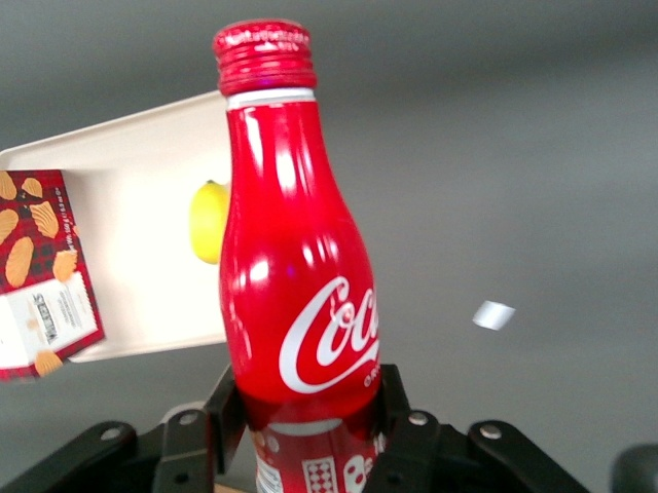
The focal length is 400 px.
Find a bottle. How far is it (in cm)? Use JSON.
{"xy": [295, 272], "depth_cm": 11.3}
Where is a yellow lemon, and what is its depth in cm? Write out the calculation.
Position in the image: (209, 210)
Edges: (200, 258), (213, 180)
Span in the image = √((213 - 200)² + (258 - 180)²) = 79 px
True span ≈ 7.8 cm
Distance = focal length · true span / span in the image = 400 · 7.8 / 79 = 39.5 cm
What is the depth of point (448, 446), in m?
0.100
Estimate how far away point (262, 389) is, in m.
0.125
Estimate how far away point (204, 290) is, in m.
0.442
